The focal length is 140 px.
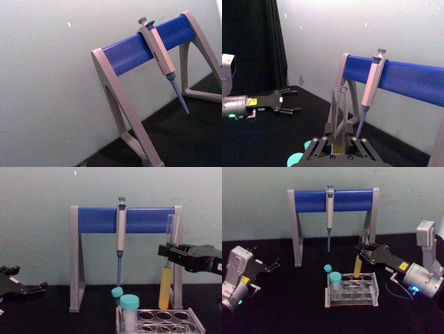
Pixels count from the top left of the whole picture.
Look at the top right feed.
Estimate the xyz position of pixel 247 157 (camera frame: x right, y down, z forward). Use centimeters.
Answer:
(-23.5, 20.5, 37.5)

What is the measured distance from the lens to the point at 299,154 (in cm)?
23.8

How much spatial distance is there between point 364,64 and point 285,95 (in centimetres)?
28.0

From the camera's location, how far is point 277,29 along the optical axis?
0.94 meters

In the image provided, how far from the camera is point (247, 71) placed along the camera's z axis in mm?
906

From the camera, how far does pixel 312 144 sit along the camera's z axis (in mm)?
126

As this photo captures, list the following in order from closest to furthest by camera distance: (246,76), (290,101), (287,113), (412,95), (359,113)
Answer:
(412,95) < (287,113) < (359,113) < (290,101) < (246,76)

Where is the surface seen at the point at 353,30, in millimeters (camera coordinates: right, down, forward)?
(79, -194, 501)

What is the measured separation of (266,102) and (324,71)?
34.7 centimetres

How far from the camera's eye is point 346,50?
54.7 centimetres

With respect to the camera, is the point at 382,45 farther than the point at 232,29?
No

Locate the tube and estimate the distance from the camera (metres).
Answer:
(339, 109), 0.130 metres

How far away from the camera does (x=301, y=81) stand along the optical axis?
901mm

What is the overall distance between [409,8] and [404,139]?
0.39m

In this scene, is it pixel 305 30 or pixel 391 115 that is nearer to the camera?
pixel 391 115

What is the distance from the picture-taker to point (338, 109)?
0.13m

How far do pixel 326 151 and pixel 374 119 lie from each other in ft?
1.38

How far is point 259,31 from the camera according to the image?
90.3cm
